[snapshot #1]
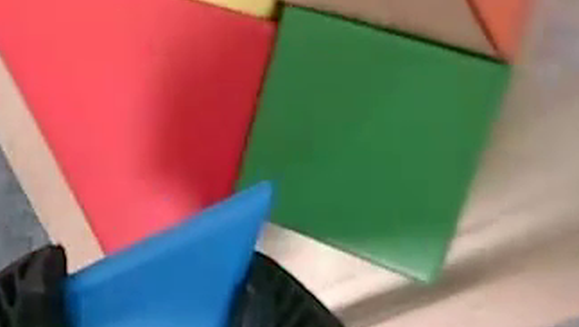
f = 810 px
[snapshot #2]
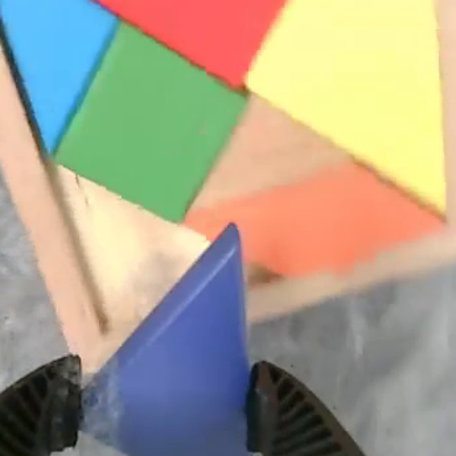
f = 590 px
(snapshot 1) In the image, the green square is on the right.
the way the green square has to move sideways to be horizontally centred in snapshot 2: right.
